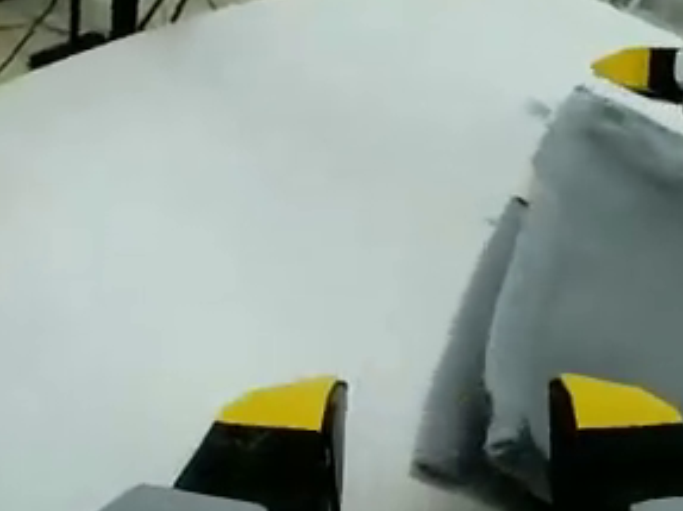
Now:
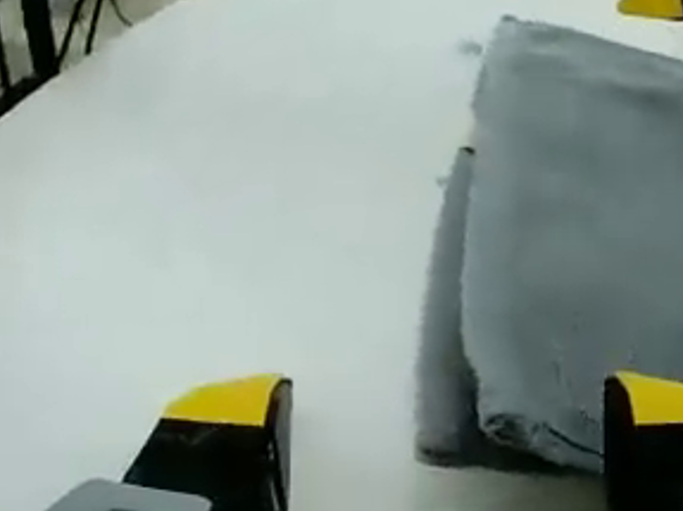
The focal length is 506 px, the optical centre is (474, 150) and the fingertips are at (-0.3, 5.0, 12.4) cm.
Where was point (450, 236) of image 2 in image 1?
[490, 272]
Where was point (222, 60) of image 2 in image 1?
[300, 64]
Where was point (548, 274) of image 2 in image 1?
[573, 327]
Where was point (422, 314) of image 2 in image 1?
[449, 336]
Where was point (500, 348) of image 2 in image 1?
[519, 380]
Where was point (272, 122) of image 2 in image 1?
[338, 132]
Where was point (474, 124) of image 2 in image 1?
[532, 179]
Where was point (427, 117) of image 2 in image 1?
[488, 163]
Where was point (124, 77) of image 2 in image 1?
[205, 54]
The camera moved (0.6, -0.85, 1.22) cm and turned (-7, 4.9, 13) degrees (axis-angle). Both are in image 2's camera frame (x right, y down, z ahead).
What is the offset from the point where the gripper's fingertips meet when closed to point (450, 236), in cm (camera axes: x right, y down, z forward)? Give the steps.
Same point in image 1: (490, 272)
Lens distortion: too large to triangulate
Depth ≈ 18.8 cm
Right of the camera = (x - centre x) · depth / focal length = (450 - 474) · 18.8 / 506 = -0.9 cm
Down from the camera = (y - centre y) · depth / focal length = (236 - 150) · 18.8 / 506 = 3.2 cm
Offset = (right, down, depth) - fingertips = (-0.9, 3.2, 18.8) - (-0.3, 5.0, 12.4) = (-0.6, -1.8, 6.4) cm
Is that point where the fingertips would close? no
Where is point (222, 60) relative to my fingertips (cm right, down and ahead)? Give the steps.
Same point in image 1: (300, 64)
Lens distortion: too large to triangulate
Depth ≈ 26.9 cm
Right of the camera ≈ -14.9 cm
Down from the camera ≈ -5.3 cm
Offset = (right, down, depth) - fingertips = (-14.9, -5.3, 26.9) - (-0.3, 5.0, 12.4) = (-14.6, -10.3, 14.5) cm
Is that point where the fingertips would close? no
